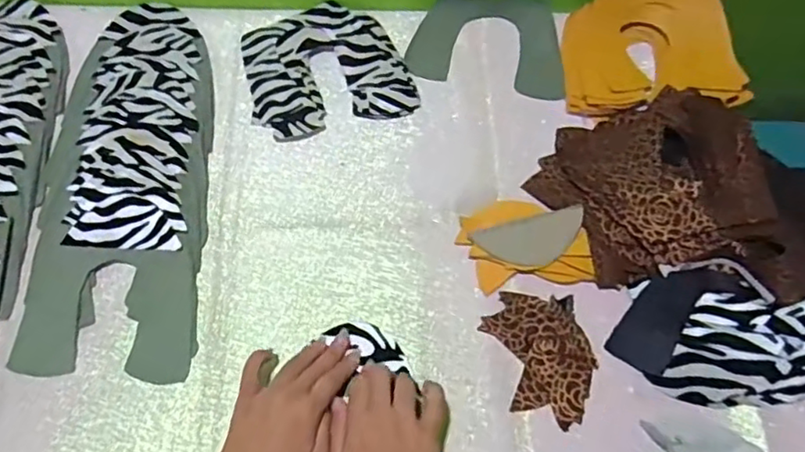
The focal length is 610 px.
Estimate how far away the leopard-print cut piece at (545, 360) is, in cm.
52.1
